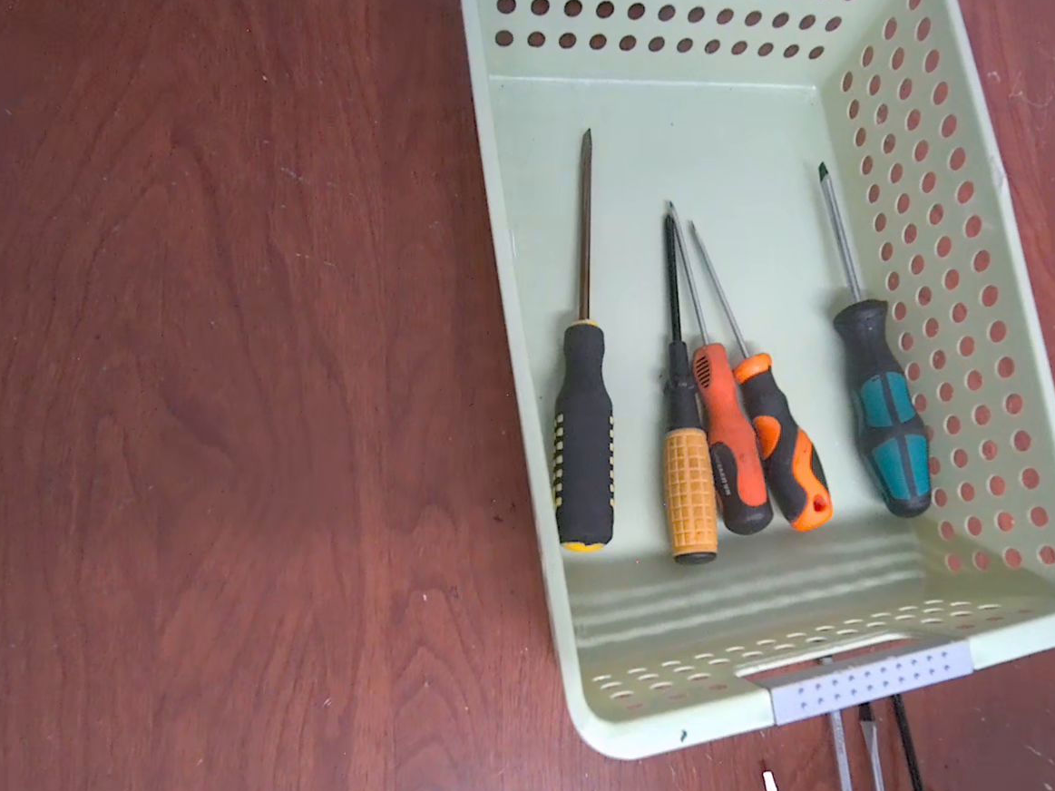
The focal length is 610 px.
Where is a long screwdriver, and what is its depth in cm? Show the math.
Pixel: (740, 485)
Endpoints: (692, 270), (751, 533)
Apparent size = √((751 − 692)² + (533 − 270)²) = 270 px
Physical size ≈ 12.5 cm
Depth = focal length × physical size / apparent size = 610 × 12.5 / 270 = 28.2 cm
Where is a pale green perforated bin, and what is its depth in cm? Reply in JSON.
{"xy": [722, 89], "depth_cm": 31.9}
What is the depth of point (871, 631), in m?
0.25
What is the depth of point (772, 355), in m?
0.31
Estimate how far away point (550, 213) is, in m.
0.29
